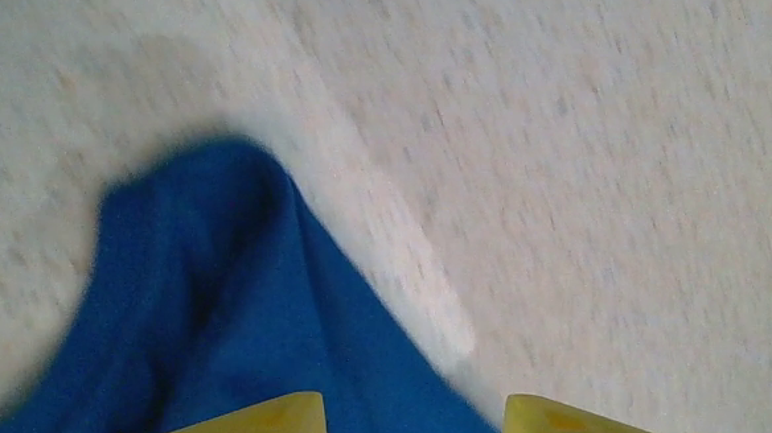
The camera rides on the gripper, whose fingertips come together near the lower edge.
[INFO] the blue cloth at x=224, y=304 from gripper fingertips (inches): 4.6
